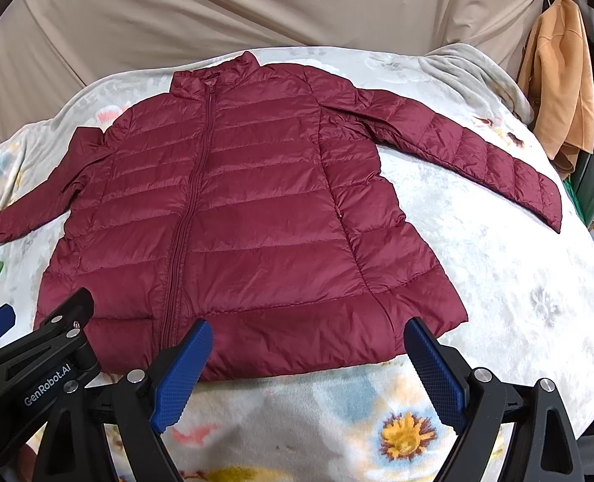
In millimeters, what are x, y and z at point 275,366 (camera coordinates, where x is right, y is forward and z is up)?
(-18, 194, -103)

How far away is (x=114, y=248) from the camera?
0.262 m

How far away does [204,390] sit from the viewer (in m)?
0.198

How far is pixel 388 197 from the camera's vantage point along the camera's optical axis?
28.7 centimetres

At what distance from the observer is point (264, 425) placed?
0.185m

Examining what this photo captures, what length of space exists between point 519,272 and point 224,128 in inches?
19.70

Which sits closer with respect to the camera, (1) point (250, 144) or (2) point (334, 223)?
(2) point (334, 223)

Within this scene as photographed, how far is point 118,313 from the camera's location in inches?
8.38

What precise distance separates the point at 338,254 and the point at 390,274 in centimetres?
5.6

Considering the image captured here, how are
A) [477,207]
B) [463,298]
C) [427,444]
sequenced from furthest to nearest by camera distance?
[477,207]
[463,298]
[427,444]

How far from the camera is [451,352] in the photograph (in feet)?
0.251

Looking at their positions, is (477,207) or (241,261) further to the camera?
(477,207)

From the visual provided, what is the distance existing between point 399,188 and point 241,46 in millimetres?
536

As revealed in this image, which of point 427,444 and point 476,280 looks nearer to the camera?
point 427,444

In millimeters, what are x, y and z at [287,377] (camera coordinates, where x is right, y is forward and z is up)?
(-10, 210, -123)

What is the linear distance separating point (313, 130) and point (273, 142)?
0.070 meters

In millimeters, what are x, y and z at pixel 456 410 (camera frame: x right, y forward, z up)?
(49, 56, -52)

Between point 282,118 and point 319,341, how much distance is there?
0.347 meters

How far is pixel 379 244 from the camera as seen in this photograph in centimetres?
25.8

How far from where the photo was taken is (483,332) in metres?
0.219

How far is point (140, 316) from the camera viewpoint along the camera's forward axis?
21.3cm

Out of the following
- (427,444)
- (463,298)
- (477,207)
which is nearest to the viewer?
(427,444)

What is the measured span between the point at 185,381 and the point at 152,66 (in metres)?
0.739
